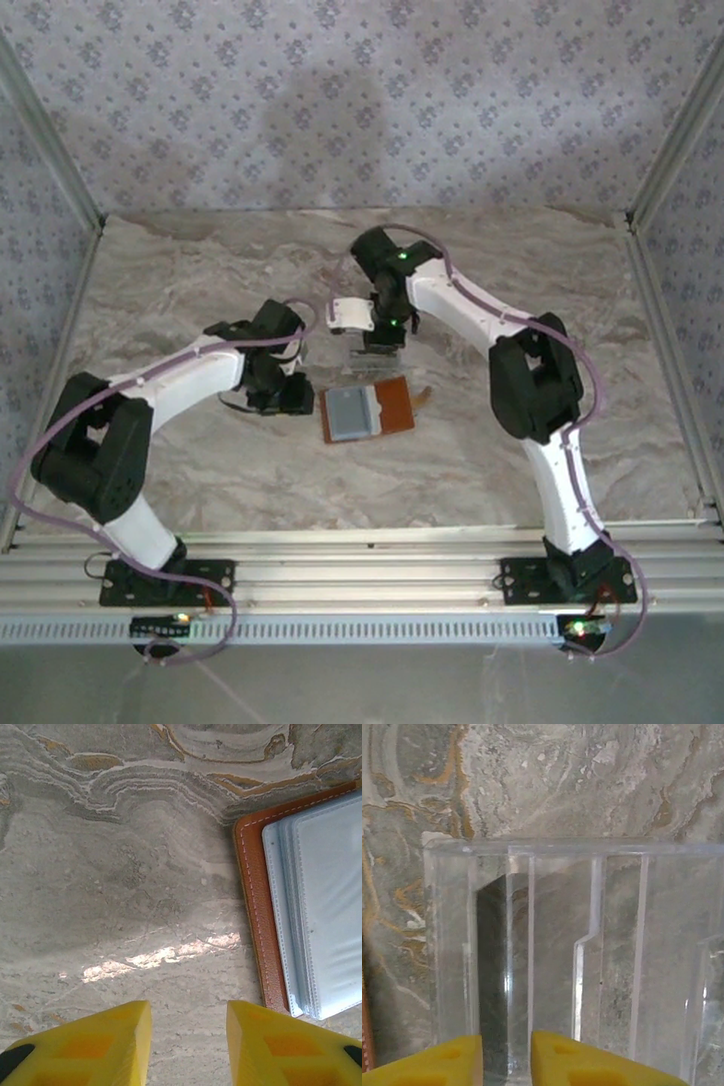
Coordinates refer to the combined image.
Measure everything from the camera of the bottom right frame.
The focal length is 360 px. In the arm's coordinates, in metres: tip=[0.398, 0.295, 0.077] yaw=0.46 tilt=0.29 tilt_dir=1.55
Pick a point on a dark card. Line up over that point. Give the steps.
Dark card: at (492, 966)
Going straight down, the gripper lands at: (484, 970)
Gap right in the image ≈ 0.003 m
Gap up in the image ≈ 0.002 m
Image right, in the arm's axes = (cos(yaw), sin(yaw)) = (cos(0.46), sin(0.46)) = (0.896, 0.444)
Image up, in the arm's axes = (-sin(yaw), cos(yaw)) = (-0.444, 0.896)
Move = gap right × image right + gap up × image up = 0.003 × (0.896, 0.444) + 0.002 × (-0.444, 0.896) = (0.002, 0.003) m
New position = tip + move = (0.398, 0.295) + (0.002, 0.003) = (0.400, 0.298) m
Length of the move = √(0.002² + 0.003²) = 0.004 m
Lined up already (within 0.02 m)? 0.004 < 0.02, so yes
